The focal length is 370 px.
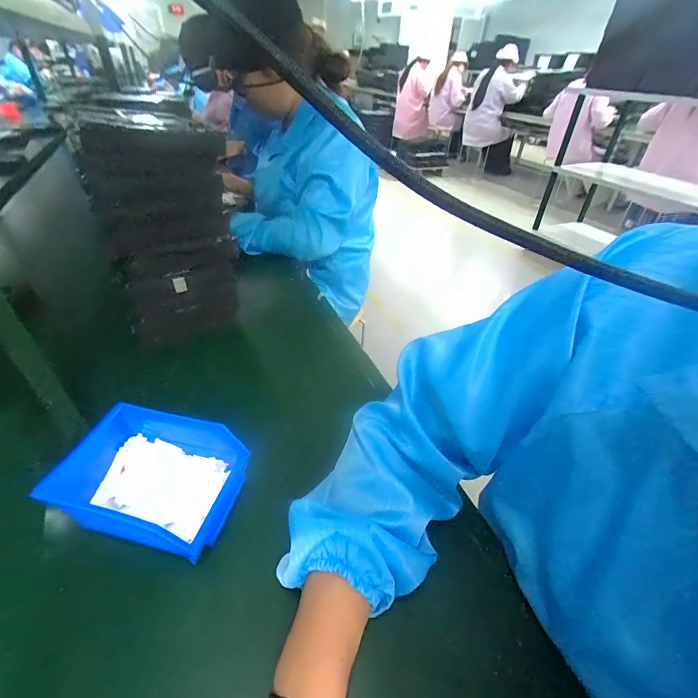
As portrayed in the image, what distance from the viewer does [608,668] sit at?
0.228 meters

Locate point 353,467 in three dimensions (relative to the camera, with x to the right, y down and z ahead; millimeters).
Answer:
(4, 107, 332)

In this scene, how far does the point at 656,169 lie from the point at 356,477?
9.009 feet

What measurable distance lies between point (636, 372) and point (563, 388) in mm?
38

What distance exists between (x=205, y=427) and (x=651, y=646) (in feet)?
1.182

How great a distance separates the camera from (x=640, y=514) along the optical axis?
0.665 ft

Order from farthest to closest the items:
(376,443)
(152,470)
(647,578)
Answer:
(152,470), (376,443), (647,578)

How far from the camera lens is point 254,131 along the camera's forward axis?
4.787ft

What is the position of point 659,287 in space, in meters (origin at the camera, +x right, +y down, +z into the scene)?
(0.109, -0.022, 0.129)

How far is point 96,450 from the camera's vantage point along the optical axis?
1.190 ft

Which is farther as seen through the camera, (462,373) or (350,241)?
(350,241)

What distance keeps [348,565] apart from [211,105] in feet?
8.172

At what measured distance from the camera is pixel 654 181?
1977 mm

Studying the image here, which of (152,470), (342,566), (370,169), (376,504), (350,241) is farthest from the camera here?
(350,241)

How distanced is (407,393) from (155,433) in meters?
0.269

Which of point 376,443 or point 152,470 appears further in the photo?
point 152,470

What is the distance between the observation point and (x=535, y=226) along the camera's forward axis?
2367 mm

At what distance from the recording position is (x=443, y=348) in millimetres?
328

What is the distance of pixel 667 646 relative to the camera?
19.7 centimetres

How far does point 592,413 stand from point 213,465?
13.42 inches

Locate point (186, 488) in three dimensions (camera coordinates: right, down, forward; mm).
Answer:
(-164, 141, 370)

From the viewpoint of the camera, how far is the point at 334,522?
0.900ft
